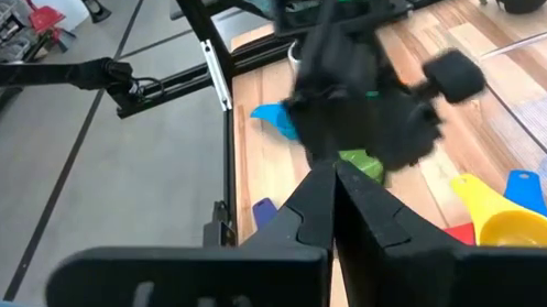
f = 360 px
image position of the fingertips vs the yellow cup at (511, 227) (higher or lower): higher
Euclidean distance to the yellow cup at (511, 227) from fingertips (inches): 13.7
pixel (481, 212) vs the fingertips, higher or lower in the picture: lower
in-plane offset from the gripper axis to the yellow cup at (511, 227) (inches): right by 8.3, down by 7.2
